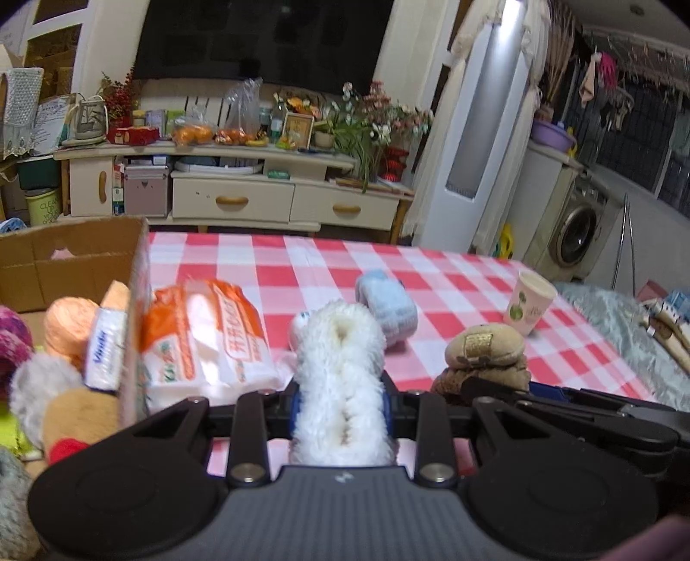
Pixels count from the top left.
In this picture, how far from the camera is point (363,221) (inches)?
About 59.1 in from the camera.

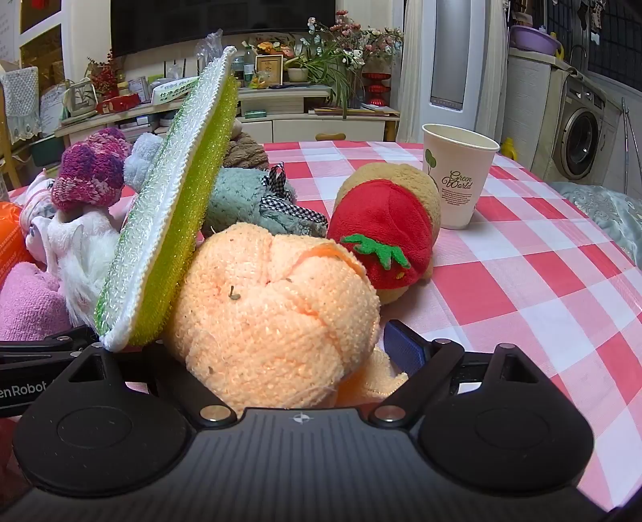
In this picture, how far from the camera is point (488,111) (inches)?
About 61.0 in from the camera.

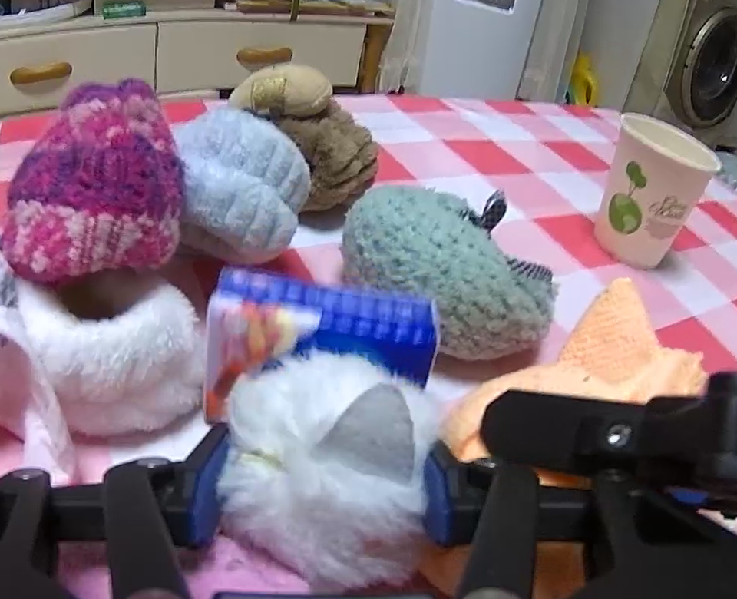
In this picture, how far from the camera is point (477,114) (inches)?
About 19.6 in from the camera.

